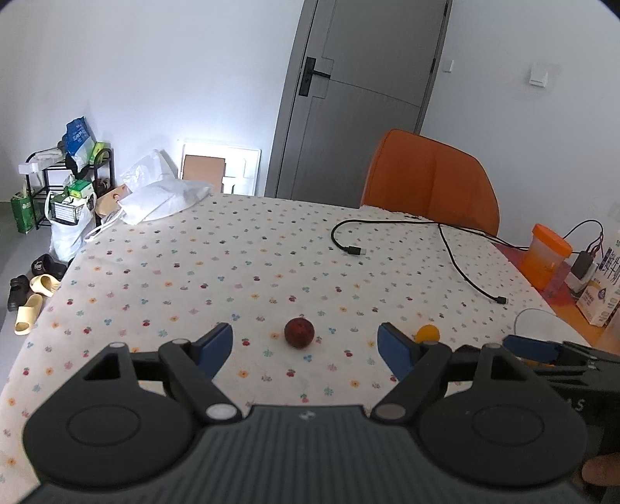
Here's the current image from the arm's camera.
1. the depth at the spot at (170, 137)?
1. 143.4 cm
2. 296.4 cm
1
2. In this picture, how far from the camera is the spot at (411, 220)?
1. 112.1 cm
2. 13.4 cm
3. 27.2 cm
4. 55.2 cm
4
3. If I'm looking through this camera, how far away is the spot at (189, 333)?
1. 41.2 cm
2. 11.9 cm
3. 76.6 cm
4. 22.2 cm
4
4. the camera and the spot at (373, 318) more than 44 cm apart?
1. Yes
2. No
2
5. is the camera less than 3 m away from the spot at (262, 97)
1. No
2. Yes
2
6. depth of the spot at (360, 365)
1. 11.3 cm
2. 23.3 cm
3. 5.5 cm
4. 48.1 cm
2
